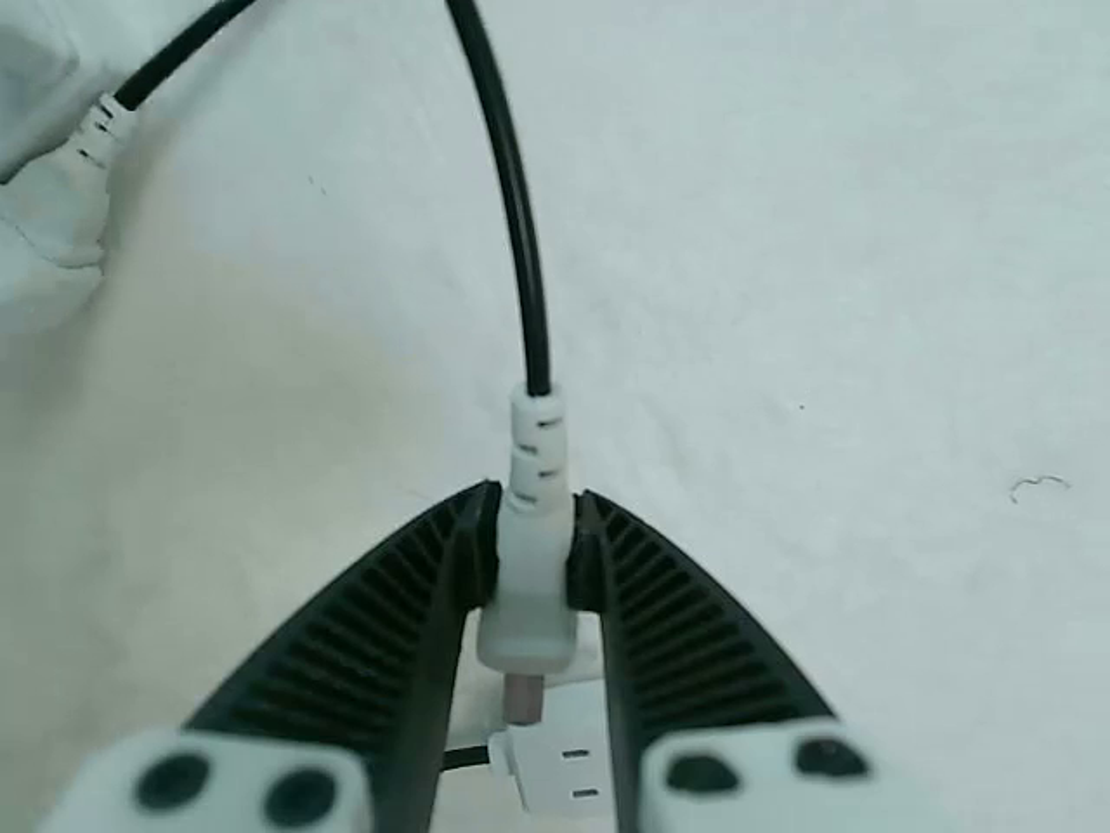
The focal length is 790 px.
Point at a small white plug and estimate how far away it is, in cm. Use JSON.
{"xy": [529, 625], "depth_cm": 13.2}
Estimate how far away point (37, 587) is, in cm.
22.6
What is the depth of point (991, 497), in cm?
19.1
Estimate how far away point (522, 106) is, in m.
0.179
